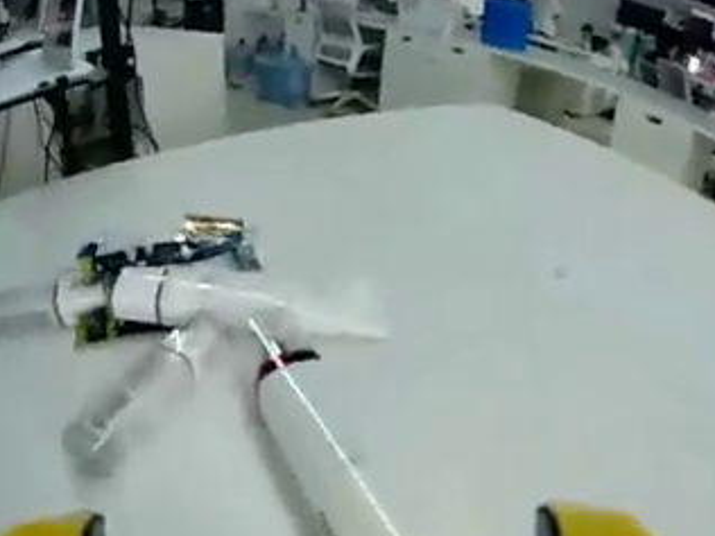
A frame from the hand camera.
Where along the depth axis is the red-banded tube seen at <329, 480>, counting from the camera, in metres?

approx. 0.20 meters

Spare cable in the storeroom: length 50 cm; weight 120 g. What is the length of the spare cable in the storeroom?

The spare cable in the storeroom is 50 cm long.

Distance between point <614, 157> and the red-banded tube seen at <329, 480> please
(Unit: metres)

approx. 0.86 meters

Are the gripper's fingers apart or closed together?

Apart

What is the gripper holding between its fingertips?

Nothing can be seen held between the gripper's fingertips.

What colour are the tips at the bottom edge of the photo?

Yellow

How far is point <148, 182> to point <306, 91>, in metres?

approx. 3.12 meters

